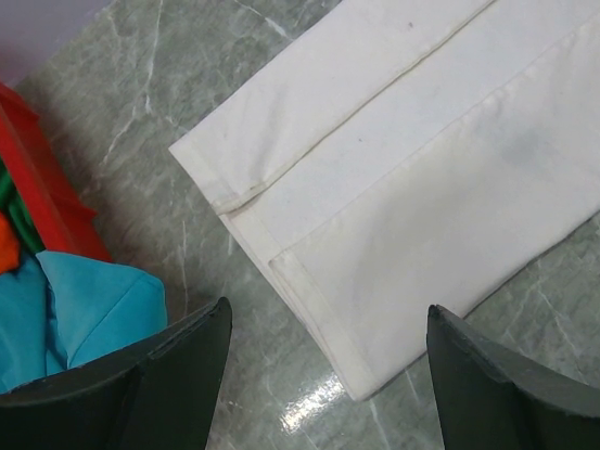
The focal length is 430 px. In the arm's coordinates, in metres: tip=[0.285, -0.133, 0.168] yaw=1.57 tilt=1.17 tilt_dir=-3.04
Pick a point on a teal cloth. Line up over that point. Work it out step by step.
Teal cloth: at (72, 309)
Spot straight below the gripper: (392, 348)
Error right in the image: about -0.181 m
Error up in the image: about 0.018 m
Image right, in the arm's axes = (cos(yaw), sin(yaw)) = (cos(1.57), sin(1.57)) = (0.001, 1.000)
Image up, in the arm's axes = (-sin(yaw), cos(yaw)) = (-1.000, 0.001)
Move = error right * image right + error up * image up = -0.181 * (0.001, 1.000) + 0.018 * (-1.000, 0.001) = (-0.018, -0.181) m
New position = tip + move = (0.285, -0.133) + (-0.018, -0.181) = (0.267, -0.314) m
Distance to move = sqrt((-0.018)^2 + (-0.181)^2) = 0.182 m
Lined up before moving (within 0.02 m)? 0.182 >= 0.02, so no
